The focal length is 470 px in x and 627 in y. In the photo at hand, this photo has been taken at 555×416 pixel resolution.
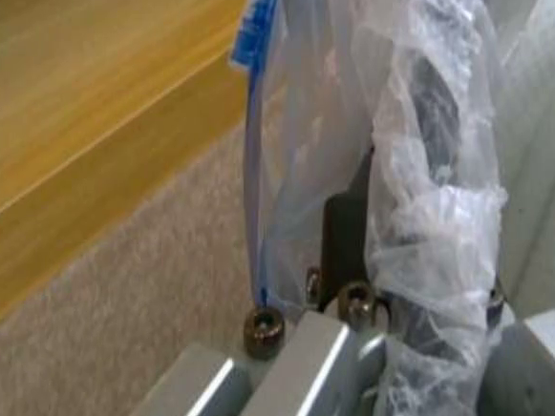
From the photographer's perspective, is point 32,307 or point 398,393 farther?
point 32,307

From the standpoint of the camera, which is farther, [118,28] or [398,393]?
[118,28]

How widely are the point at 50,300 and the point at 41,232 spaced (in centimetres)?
5.5

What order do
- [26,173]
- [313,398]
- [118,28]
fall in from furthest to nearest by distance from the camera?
[118,28] > [26,173] > [313,398]

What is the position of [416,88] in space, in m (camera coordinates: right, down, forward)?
(0.031, -0.020, 0.101)

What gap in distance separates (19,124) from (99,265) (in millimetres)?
112

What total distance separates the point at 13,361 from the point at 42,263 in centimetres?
6.1

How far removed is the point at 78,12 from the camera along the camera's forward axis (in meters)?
0.459

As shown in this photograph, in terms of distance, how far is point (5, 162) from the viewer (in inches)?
15.05

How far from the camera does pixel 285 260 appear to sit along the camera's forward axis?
0.558ft

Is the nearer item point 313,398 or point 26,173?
point 313,398

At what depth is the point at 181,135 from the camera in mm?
467

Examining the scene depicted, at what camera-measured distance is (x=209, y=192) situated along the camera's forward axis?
1.602 feet

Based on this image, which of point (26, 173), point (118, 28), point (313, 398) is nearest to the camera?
point (313, 398)

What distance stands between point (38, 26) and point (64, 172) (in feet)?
0.419

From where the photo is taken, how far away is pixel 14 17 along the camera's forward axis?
0.450m

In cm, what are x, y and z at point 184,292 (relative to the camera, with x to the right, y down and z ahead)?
(-8.2, 5.7, 44.2)

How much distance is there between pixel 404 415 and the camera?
9.1 cm

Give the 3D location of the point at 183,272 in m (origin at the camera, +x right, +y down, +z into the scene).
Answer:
(-0.085, 0.045, 0.450)

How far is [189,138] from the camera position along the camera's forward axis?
480 millimetres

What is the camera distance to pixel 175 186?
49.0 centimetres

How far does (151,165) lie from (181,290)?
3.65 inches

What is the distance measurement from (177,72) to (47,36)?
11.7 centimetres
